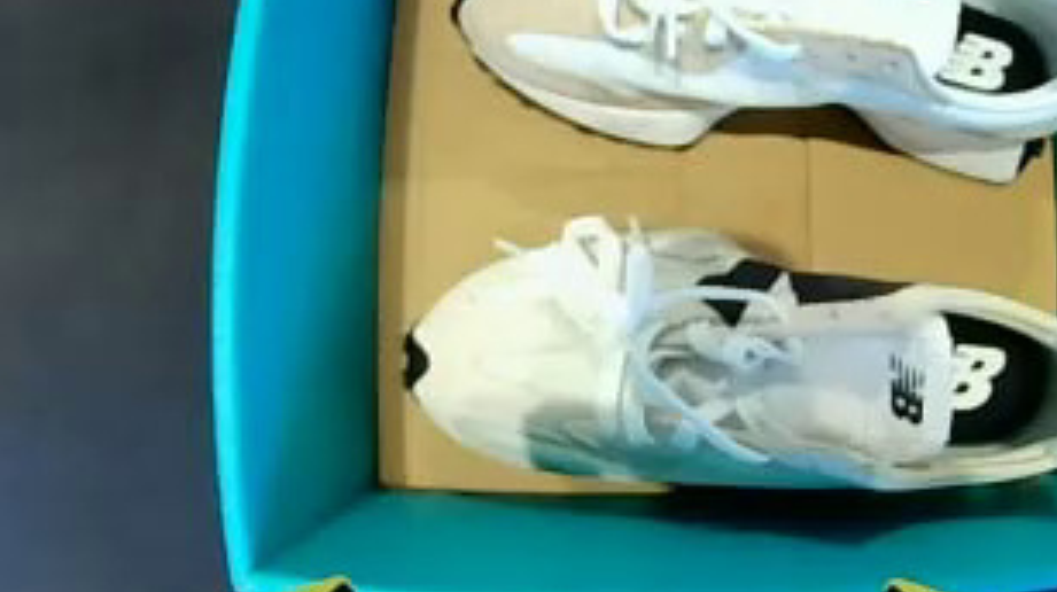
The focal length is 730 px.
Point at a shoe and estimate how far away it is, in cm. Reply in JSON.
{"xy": [628, 359], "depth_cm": 25.3}
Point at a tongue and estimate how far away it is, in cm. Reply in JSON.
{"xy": [865, 394], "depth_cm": 24.1}
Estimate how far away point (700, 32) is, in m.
0.254
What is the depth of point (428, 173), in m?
0.335
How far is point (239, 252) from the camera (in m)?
0.204
